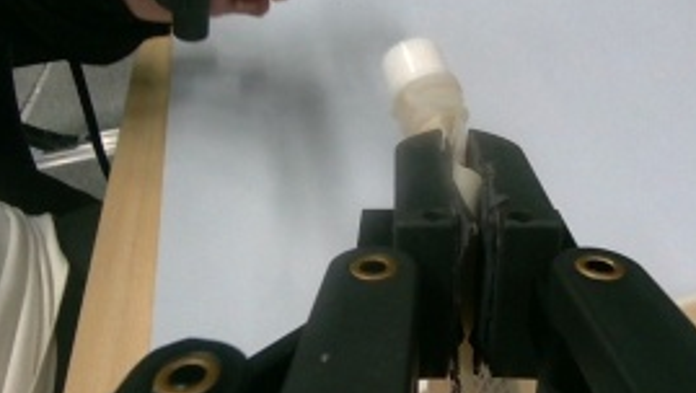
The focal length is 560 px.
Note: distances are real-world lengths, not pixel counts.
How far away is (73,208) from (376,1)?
33.5cm

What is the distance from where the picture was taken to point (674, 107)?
0.366m

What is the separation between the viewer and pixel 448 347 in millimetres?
83

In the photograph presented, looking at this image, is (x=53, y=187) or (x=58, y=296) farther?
(x=53, y=187)

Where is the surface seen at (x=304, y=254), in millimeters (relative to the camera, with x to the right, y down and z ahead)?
(-25, 34, 336)

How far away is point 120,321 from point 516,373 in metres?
0.295

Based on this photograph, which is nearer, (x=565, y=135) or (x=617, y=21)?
(x=565, y=135)

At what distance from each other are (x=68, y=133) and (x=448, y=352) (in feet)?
4.982

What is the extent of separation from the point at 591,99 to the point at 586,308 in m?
0.363

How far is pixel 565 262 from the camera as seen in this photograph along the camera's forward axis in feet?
0.235

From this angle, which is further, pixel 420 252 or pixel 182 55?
pixel 182 55

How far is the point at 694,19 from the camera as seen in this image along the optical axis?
16.91 inches

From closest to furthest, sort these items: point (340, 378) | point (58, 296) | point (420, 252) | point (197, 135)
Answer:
point (340, 378) → point (420, 252) → point (58, 296) → point (197, 135)

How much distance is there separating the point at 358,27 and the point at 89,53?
0.224 m

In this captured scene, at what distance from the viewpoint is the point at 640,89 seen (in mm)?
384

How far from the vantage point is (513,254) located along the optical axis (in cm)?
7.8

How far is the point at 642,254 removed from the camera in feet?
0.961

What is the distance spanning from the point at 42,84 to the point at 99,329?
5.065 feet

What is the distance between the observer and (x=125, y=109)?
0.493 m

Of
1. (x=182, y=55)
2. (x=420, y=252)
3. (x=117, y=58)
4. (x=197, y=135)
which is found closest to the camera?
(x=420, y=252)

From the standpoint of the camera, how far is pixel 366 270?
7.4 cm

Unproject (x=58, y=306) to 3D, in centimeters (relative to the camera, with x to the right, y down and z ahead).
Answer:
(-18.8, 7.1, 38.9)

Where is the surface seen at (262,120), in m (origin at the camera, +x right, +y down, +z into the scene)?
(-0.064, -0.059, 0.434)
